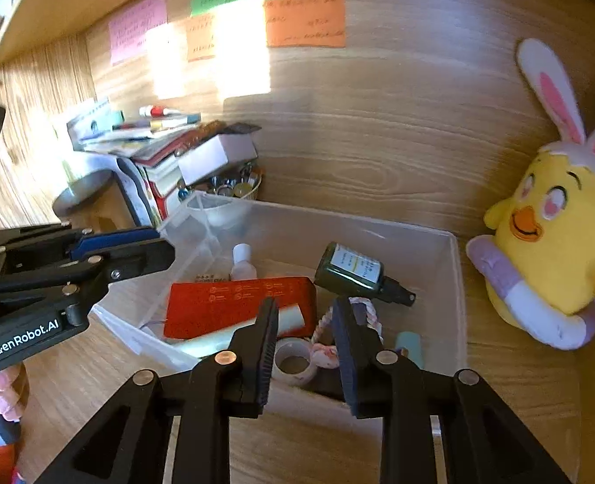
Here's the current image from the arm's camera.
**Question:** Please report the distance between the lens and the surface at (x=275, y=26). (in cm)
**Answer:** It's roughly 22.7 centimeters from the lens.

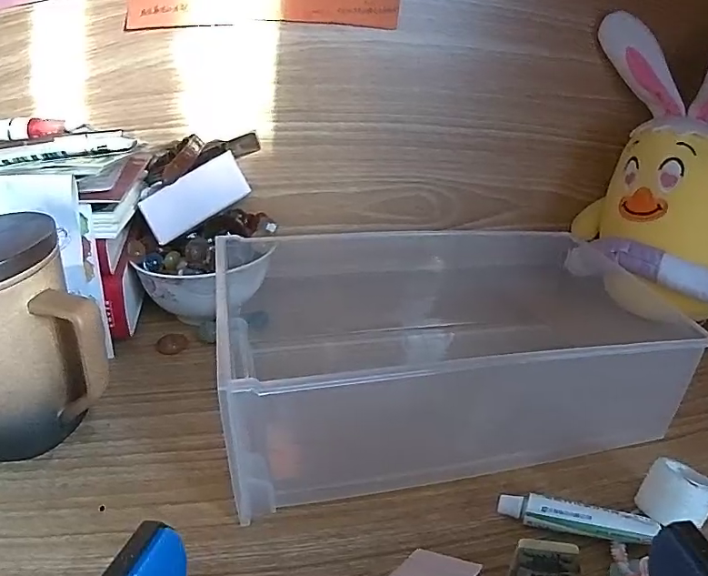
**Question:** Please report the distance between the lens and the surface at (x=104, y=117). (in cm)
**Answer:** It's roughly 39.2 centimeters from the lens.

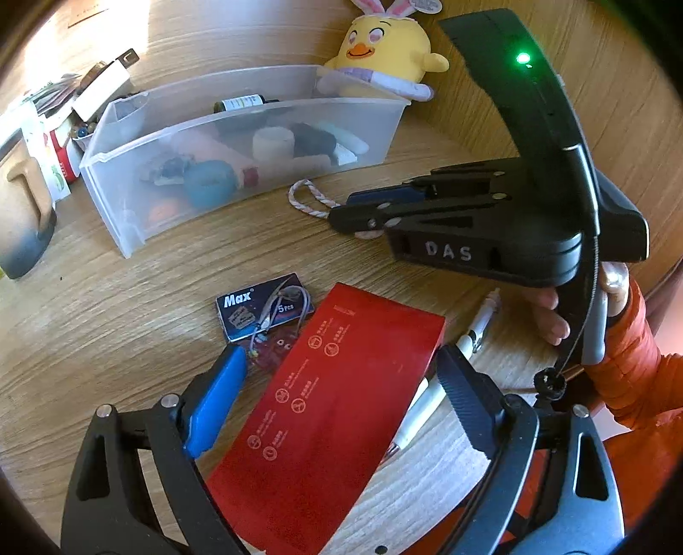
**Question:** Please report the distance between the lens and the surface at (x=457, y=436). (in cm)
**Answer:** It's roughly 11.0 centimeters from the lens.

